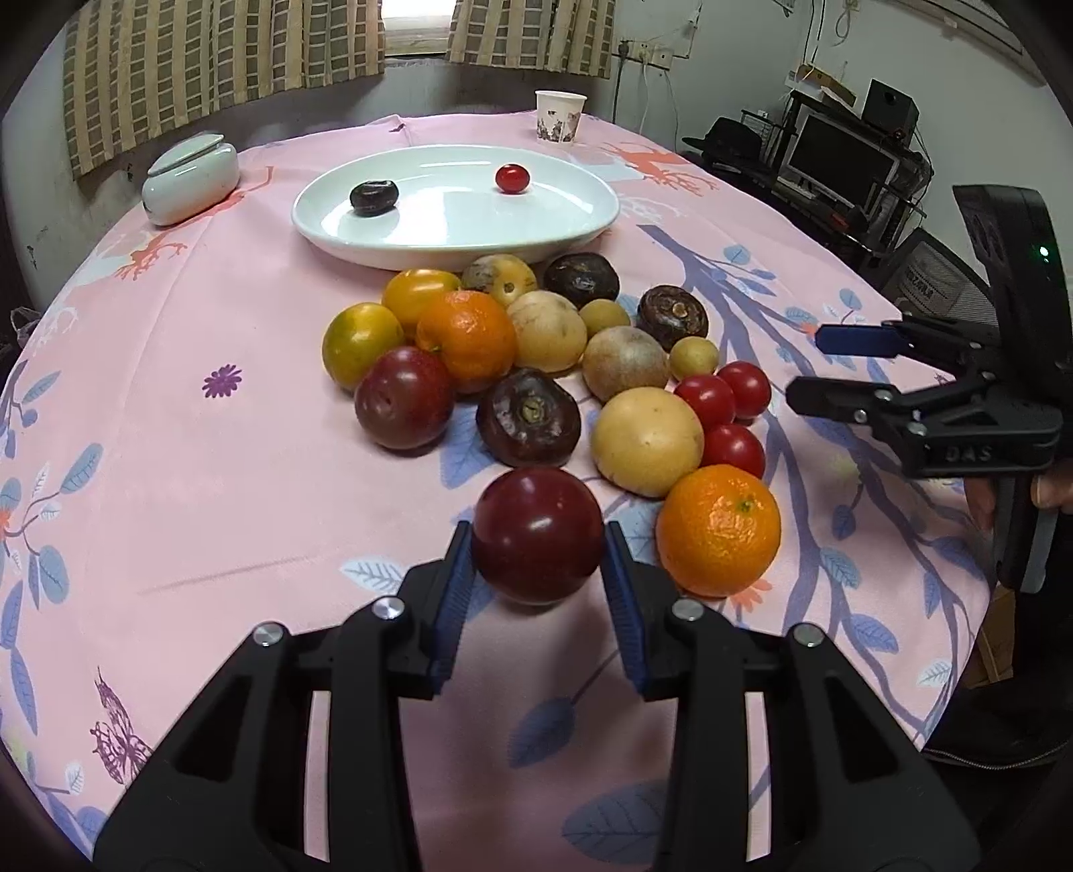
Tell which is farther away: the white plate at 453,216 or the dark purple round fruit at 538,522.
The white plate.

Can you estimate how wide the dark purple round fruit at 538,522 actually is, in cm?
Around 3 centimeters.

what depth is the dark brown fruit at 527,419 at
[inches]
Around 6 inches.

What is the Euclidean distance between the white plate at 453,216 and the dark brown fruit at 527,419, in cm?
Around 22 centimeters.

